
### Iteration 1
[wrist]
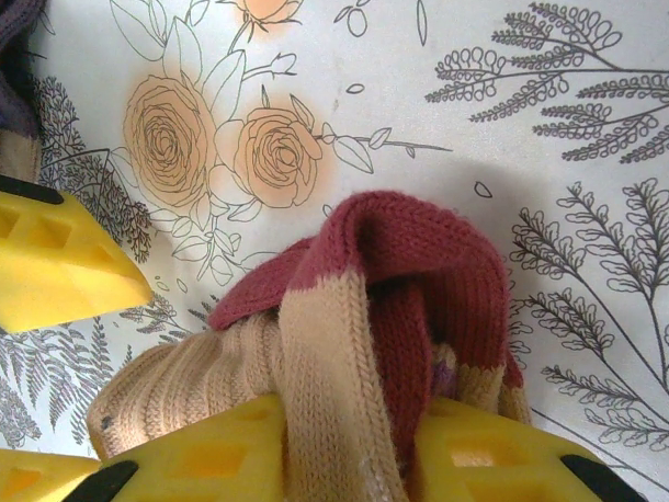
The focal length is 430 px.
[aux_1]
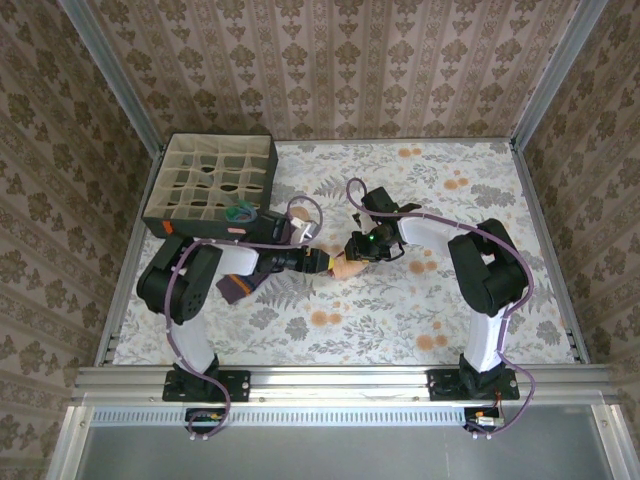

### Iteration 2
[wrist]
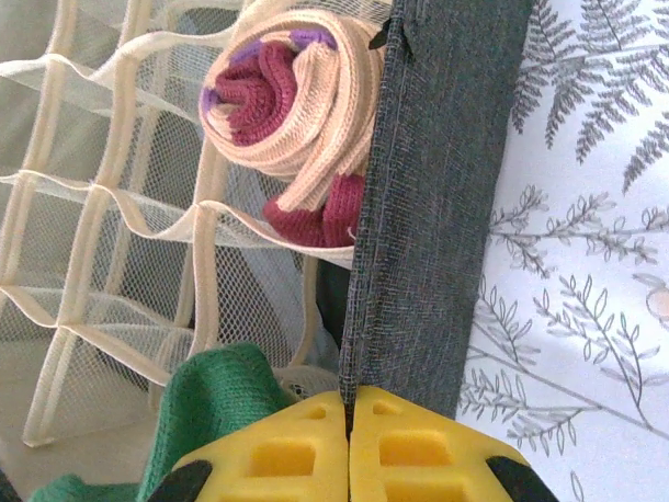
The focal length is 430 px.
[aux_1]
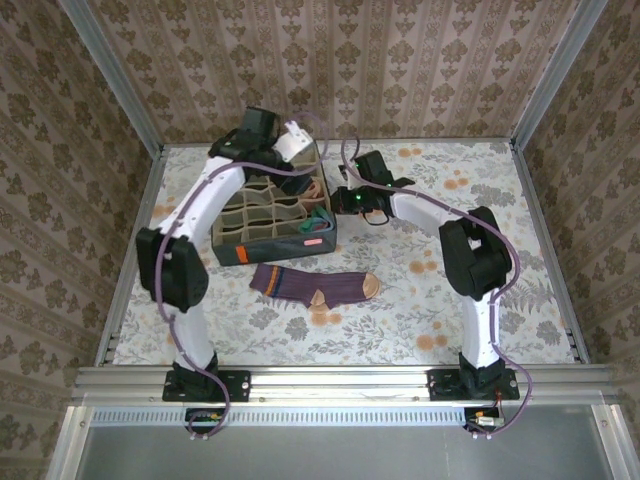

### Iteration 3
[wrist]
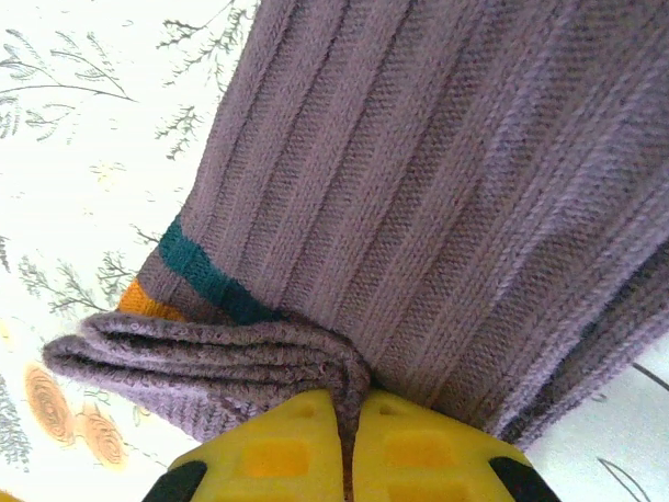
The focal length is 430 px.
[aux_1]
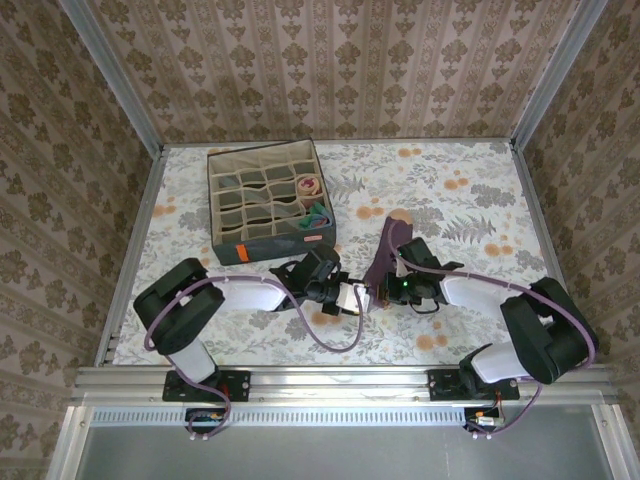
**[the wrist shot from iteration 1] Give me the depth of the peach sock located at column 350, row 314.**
6.1 cm.

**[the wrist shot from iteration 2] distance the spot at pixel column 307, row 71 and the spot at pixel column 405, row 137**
3.2 cm.

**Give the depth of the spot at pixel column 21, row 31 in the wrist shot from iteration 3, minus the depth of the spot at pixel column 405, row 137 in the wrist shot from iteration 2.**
4.1 cm.

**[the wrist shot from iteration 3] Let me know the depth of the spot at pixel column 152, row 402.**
11.4 cm.

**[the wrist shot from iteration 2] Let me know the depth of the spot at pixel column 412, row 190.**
10.2 cm.

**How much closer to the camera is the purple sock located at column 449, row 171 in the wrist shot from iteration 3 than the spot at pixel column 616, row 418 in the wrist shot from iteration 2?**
6.8 cm.

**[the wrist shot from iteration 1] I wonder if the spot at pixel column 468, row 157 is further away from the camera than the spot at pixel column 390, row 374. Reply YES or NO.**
YES.

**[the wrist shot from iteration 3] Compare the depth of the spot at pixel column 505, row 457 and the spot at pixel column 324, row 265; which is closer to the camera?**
The spot at pixel column 505, row 457.

